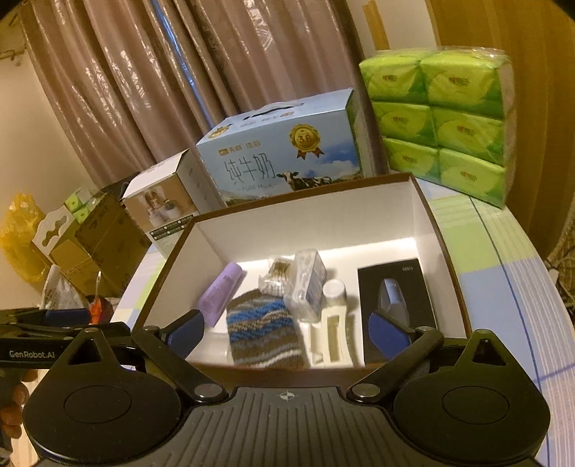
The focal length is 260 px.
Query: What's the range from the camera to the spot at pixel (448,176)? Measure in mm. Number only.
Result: 416
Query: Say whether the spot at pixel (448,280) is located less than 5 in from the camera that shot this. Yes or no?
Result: No.
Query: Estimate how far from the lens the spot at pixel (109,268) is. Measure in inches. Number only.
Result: 40.6
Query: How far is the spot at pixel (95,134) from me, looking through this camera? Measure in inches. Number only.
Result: 52.1
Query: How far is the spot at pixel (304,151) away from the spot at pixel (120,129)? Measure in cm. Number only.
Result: 139.3
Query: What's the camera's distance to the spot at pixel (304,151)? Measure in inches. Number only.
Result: 15.6
